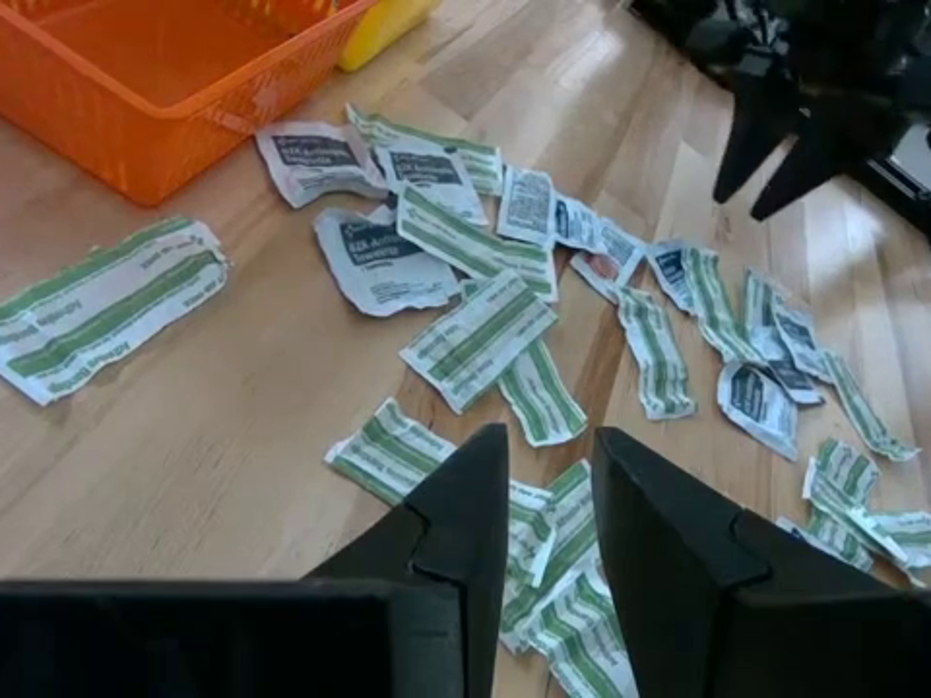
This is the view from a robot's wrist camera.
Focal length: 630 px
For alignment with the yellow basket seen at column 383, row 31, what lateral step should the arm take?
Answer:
The side offset from the fingertips to the yellow basket seen at column 383, row 31 works out to 70 millimetres left.
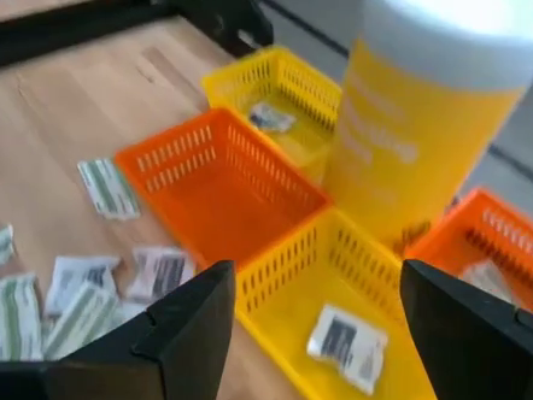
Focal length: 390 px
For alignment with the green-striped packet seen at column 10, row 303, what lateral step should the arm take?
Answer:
The side offset from the fingertips to the green-striped packet seen at column 10, row 303 works out to 218 millimetres left.
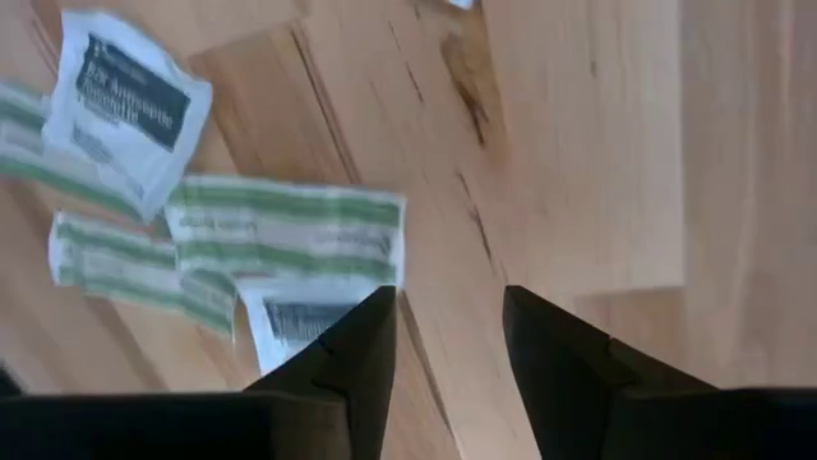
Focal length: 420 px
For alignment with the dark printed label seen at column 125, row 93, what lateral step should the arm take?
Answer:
The side offset from the fingertips to the dark printed label seen at column 125, row 93 works out to 103 millimetres left.
